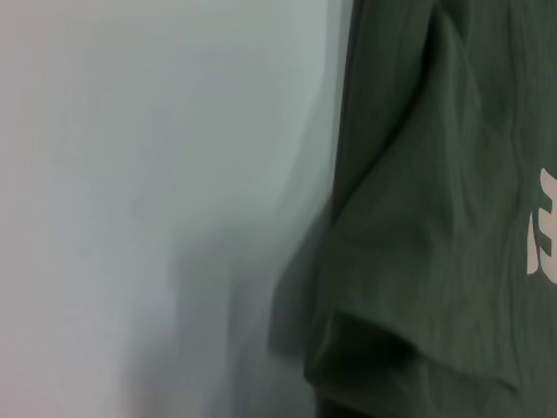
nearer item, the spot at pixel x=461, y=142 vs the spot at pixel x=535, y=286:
the spot at pixel x=461, y=142
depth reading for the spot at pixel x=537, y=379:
12.3 inches
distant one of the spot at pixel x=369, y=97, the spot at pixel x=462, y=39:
the spot at pixel x=462, y=39
